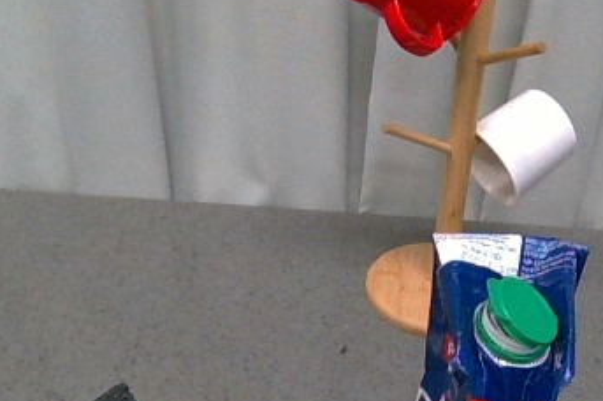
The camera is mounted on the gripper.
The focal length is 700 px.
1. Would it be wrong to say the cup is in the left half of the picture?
yes
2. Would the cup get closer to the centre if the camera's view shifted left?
no
